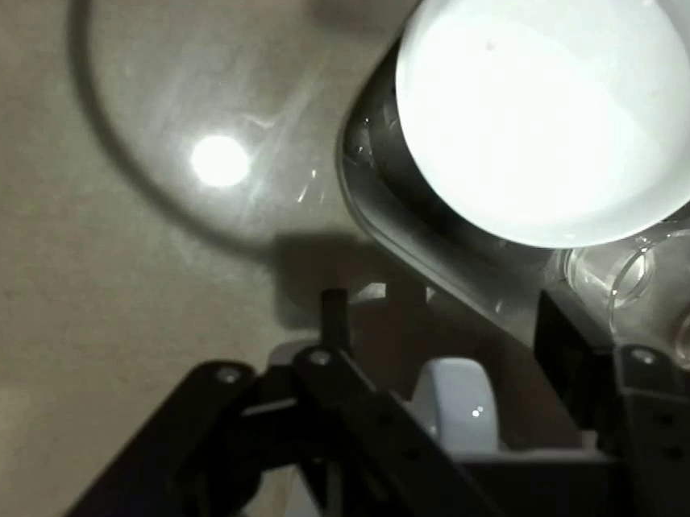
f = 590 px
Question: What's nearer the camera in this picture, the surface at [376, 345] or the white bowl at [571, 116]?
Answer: the surface at [376, 345]

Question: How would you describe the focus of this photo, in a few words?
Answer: Somewhat soft and blurry

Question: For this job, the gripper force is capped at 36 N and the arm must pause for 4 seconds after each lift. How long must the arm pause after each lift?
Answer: The arm must pause for 4 seconds after each lift.

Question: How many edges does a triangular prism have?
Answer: A triangular prism has nine edges.

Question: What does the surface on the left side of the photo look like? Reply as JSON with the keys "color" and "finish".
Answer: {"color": "greyish beige", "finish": "shiny"}

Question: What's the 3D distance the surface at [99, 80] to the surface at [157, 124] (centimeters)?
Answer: 1.9 centimeters

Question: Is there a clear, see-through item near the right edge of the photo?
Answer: Yes, a clear, glass-like item is near the right edge.

